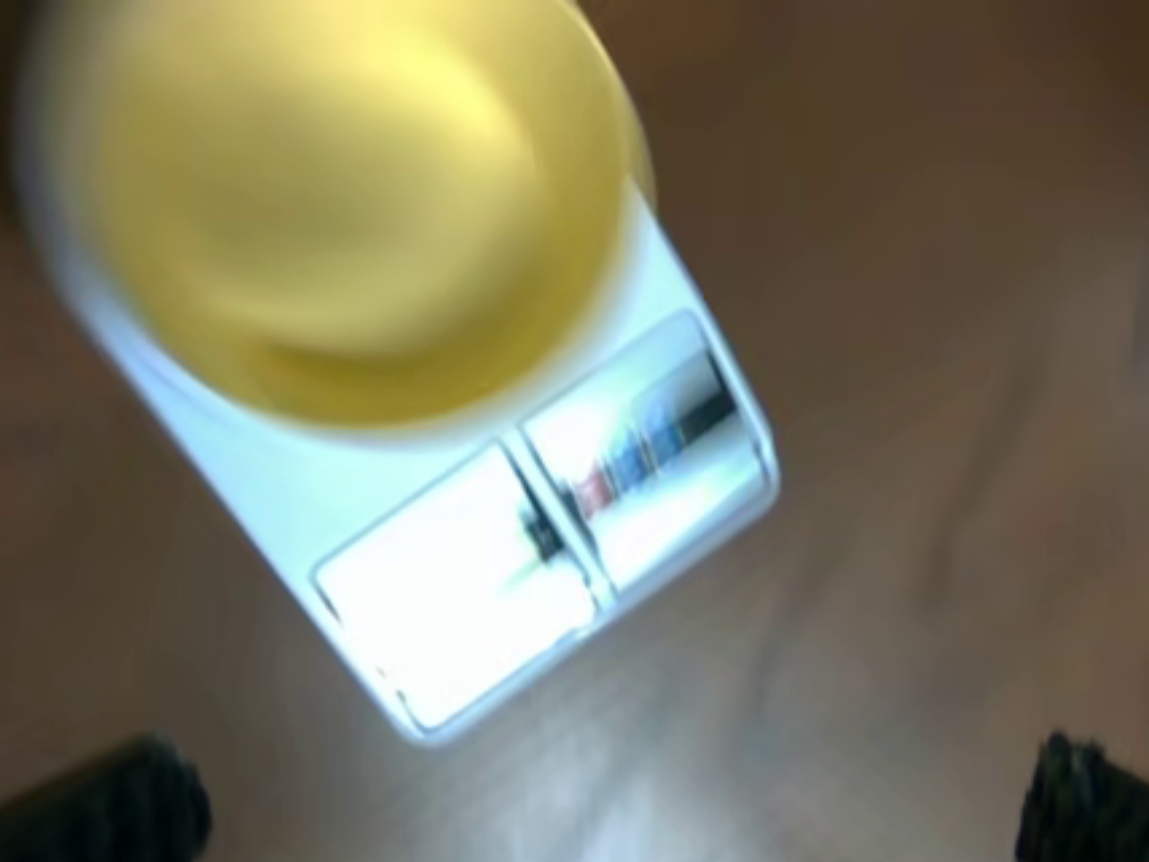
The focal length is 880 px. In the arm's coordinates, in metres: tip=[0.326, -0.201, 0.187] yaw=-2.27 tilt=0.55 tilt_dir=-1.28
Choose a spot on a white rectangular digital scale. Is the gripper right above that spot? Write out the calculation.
White rectangular digital scale: at (465, 538)
Where the gripper would land: (427, 593)
Error right in the image ≈ 0.011 m
Error up in the image ≈ 0.016 m
Image right, in the arm's axes = (cos(yaw), sin(yaw)) = (cos(-2.27), sin(-2.27)) = (-0.644, -0.765)
Image up, in the arm's axes = (-sin(yaw), cos(yaw)) = (0.765, -0.644)
Move = error right × image right + error up × image up = 0.011 × (-0.644, -0.765) + 0.016 × (0.765, -0.644) = (0.005, -0.019) m
Target = tip + move = (0.326, -0.201) + (0.005, -0.019) = (0.331, -0.220) m
Length of the move = √(0.005² + (-0.019)²) = 0.01965 m
Lined up (within 0.02 m)? 0.01965 < 0.02, so yes
